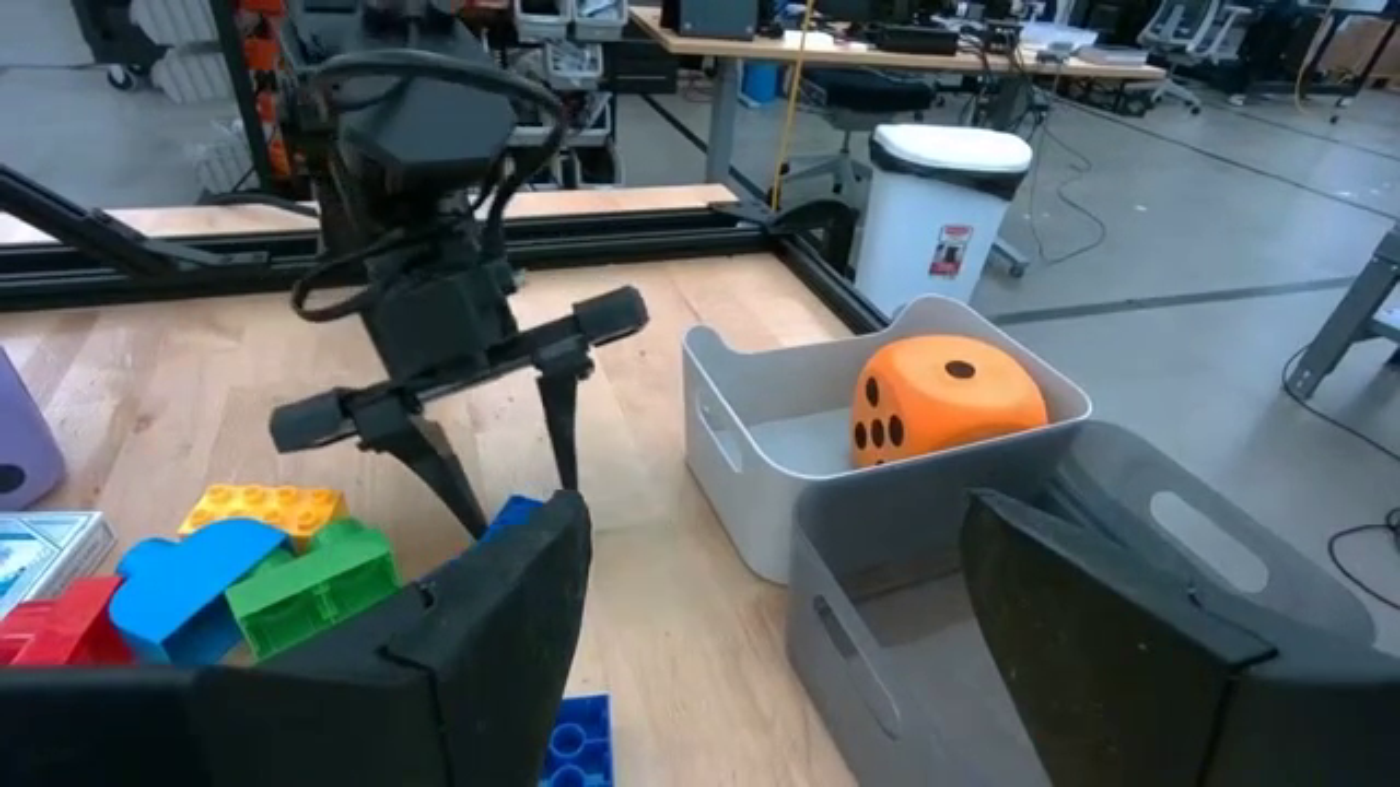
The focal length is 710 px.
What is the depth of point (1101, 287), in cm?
276.4
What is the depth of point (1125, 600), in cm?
6.9
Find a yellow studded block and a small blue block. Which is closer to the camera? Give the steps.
Yellow studded block: pixel (294, 510), depth ≈ 33.9 cm
Small blue block: pixel (171, 619), depth ≈ 27.4 cm
Depths: 27.4 < 33.9
Answer: small blue block
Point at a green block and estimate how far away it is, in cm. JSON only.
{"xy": [298, 593], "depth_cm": 29.3}
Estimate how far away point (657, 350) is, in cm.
52.6
